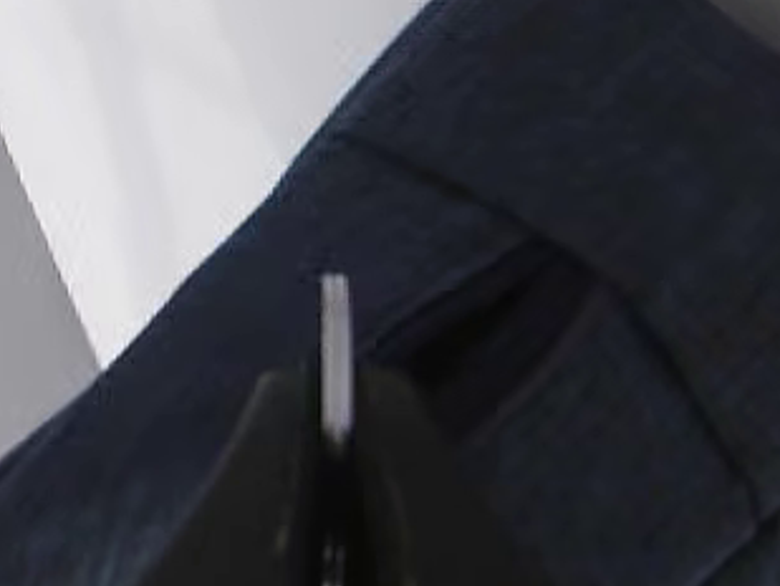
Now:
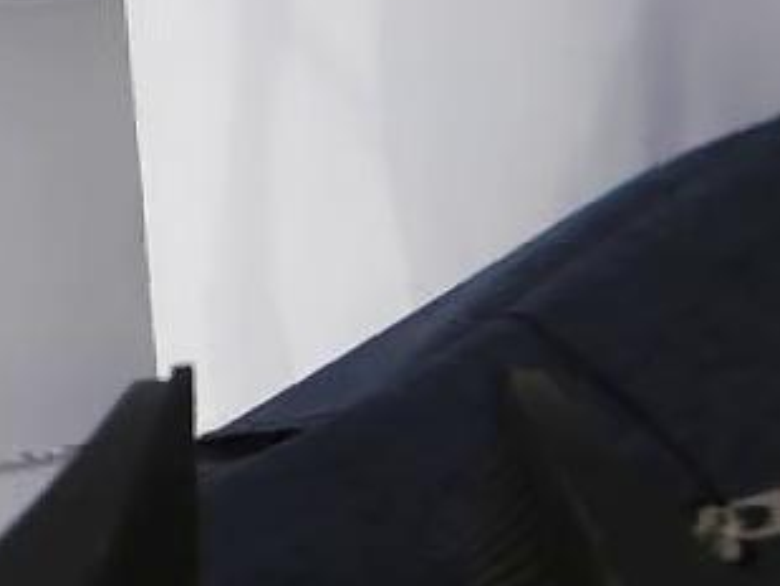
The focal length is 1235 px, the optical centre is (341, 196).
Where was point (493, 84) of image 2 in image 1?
out of view
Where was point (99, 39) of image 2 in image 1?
out of view
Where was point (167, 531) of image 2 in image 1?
on the gripper
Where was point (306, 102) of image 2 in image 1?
[185, 83]
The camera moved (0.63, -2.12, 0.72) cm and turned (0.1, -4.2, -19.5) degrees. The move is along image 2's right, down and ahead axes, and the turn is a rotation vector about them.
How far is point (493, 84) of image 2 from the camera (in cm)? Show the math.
Match in image 1: out of view, so can't triangulate
Depth ≈ 39.1 cm
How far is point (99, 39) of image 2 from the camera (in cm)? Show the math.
Match in image 1: out of view, so can't triangulate
Depth ≈ 108.0 cm
